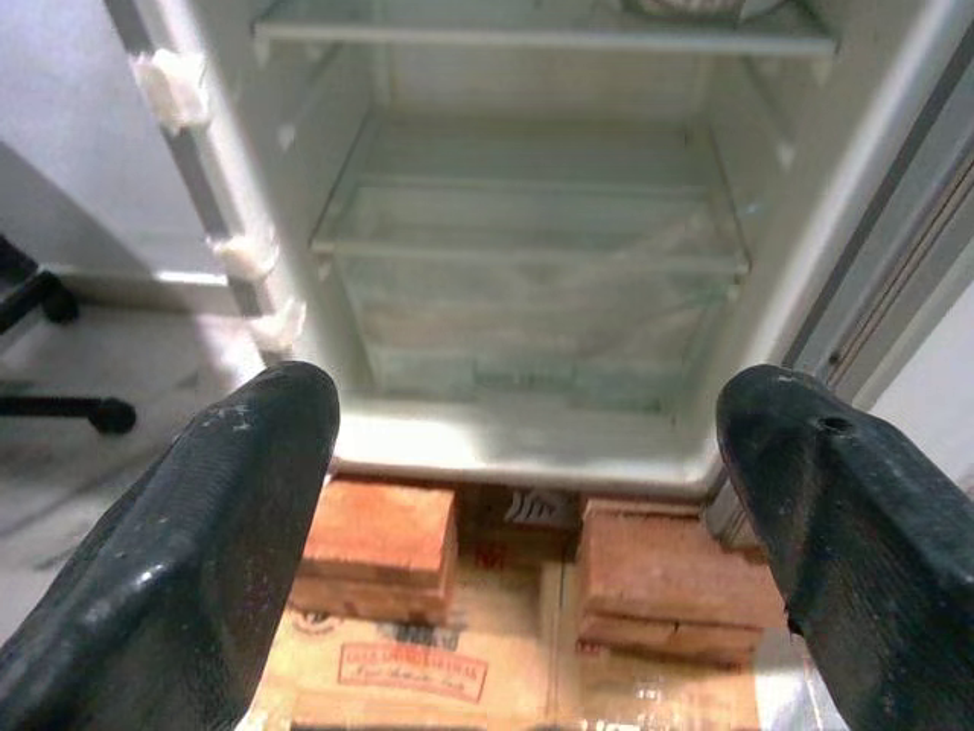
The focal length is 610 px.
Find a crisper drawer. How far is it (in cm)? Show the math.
Pixel: (525, 305)
Edge pixels: (356, 317), (699, 337)
Size in pixels = √((699 − 356)² + (337 − 317)²) = 344 px
Physical size ≈ 33.8 cm
Distance from the camera = focal length × physical size / size in pixels = 610 × 33.8 / 344 = 59.9 cm
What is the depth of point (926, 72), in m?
0.309
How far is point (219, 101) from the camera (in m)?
0.375
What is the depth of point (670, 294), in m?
0.554
